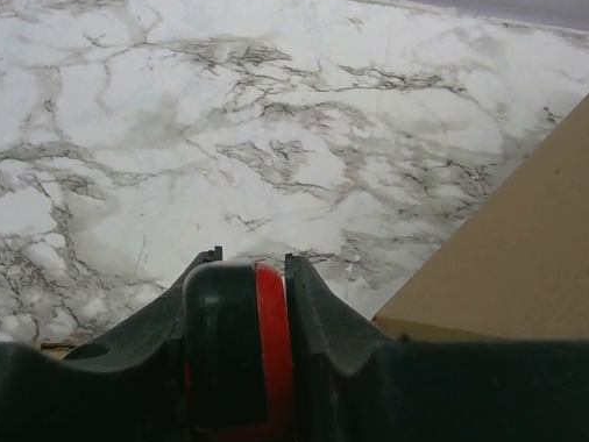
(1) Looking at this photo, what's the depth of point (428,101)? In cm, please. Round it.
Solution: Close to 36 cm.
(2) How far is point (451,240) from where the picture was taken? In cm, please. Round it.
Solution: 26 cm or so.
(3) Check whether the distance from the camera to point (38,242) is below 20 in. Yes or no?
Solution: Yes
